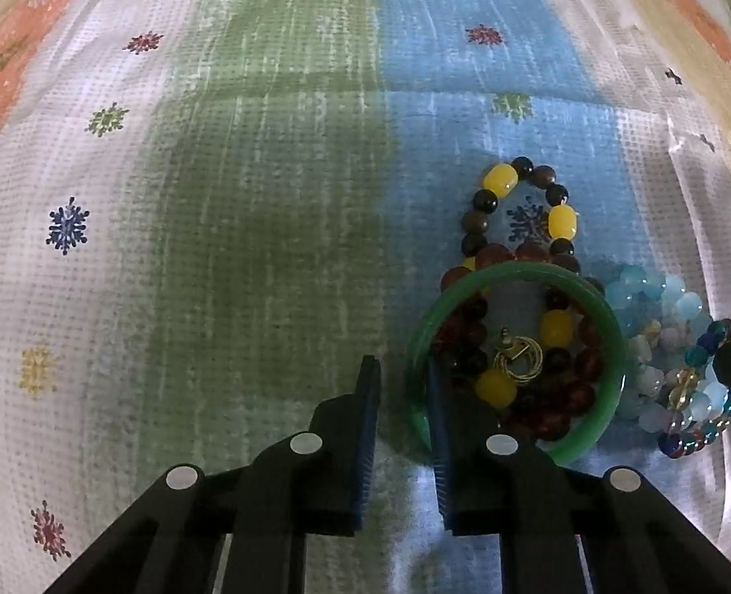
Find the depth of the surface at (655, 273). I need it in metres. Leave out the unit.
0.140

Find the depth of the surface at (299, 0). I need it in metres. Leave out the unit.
0.174

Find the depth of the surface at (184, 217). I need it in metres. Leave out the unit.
0.135

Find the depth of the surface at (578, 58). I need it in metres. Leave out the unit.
0.175

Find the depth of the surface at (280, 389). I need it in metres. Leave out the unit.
0.121

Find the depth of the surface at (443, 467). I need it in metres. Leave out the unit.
0.075

